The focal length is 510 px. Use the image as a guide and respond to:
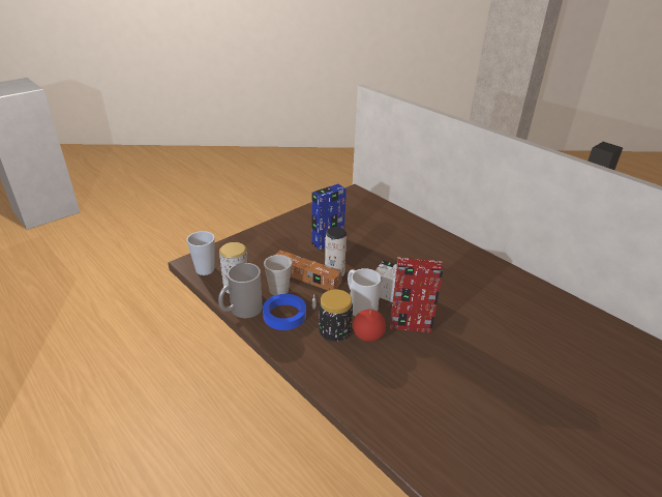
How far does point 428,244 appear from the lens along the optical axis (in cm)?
149.3

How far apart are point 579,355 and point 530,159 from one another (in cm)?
48.0

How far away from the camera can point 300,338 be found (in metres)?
1.168

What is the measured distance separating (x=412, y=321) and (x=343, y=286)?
0.737ft

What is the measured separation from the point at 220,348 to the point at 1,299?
3.829ft

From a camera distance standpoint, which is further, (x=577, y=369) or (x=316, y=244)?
(x=316, y=244)

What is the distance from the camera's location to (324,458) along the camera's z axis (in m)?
1.846

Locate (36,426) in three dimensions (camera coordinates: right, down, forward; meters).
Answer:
(-1.111, 0.669, 1.928)

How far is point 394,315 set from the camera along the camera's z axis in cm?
117.4

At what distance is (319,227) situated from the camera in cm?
141.4

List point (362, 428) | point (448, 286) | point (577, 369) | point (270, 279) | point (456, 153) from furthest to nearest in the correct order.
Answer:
point (456, 153), point (448, 286), point (270, 279), point (577, 369), point (362, 428)

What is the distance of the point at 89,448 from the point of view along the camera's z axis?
1855 mm

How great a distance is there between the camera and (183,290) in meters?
2.600

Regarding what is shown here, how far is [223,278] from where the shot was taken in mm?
1265

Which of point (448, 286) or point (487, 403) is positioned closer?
point (487, 403)

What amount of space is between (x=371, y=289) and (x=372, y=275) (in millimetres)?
59

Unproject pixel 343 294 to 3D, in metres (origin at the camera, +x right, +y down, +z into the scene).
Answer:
(0.029, 0.103, 1.145)
